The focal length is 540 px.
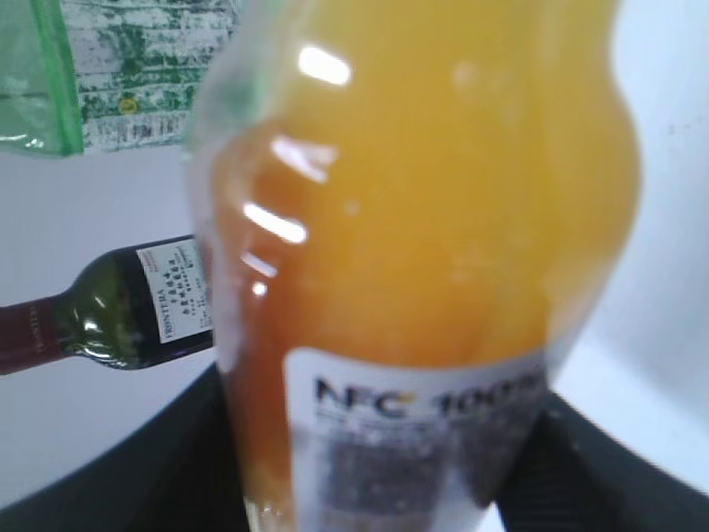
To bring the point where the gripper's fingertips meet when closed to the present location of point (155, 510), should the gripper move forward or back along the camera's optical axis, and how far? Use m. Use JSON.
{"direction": "back", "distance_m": 0.052}

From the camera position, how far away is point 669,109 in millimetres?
160

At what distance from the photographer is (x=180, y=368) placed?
53.0 centimetres

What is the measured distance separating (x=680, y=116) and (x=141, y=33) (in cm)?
17.2

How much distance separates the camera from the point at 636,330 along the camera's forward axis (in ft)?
0.59

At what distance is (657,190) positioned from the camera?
167 mm

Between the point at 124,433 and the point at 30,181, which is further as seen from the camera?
the point at 124,433

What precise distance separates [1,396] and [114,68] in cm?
39.4

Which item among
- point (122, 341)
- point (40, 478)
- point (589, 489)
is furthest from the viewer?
point (40, 478)

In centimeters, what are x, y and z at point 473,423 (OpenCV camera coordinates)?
(1.7, 2.5, 8.0)

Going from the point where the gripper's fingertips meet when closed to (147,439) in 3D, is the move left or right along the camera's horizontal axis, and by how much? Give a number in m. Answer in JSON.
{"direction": "left", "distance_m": 0.034}

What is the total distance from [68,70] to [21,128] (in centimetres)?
3.0

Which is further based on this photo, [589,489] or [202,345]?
[202,345]

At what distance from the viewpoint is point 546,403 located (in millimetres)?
94

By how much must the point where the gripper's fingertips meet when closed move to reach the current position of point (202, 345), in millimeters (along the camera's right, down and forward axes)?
(-85, 18, 172)

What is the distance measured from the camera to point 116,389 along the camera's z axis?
506mm

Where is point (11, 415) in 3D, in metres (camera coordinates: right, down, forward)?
(-0.293, 0.139, 0.465)

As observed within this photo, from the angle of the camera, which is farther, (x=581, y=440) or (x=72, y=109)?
(x=72, y=109)

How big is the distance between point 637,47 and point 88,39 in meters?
0.17

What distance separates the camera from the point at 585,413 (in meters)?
0.20

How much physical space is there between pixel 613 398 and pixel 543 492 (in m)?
0.12

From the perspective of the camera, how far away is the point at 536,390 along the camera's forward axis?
0.10m

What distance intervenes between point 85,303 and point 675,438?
0.26 metres

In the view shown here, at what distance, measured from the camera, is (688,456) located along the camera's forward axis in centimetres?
17.2

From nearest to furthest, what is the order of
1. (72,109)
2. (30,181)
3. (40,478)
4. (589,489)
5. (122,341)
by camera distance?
1. (589,489)
2. (72,109)
3. (122,341)
4. (30,181)
5. (40,478)

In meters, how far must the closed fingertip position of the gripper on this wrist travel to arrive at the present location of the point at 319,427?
0.04

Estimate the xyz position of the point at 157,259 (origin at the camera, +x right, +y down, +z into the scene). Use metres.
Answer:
(-0.103, 0.005, 0.282)
